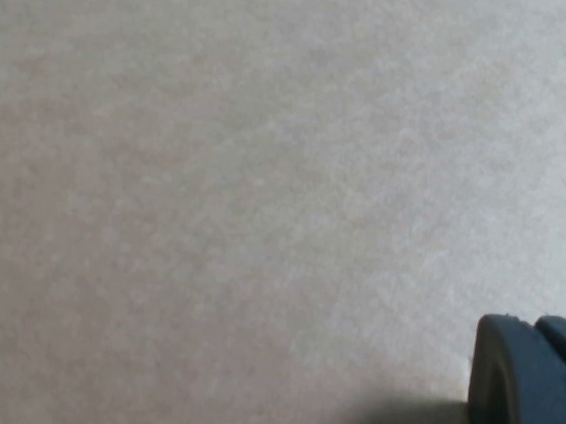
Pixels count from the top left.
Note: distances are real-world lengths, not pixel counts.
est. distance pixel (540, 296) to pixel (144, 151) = 122 mm.
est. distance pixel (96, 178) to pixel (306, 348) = 73 mm.
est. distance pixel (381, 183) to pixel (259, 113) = 44 mm.
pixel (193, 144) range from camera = 188 mm.
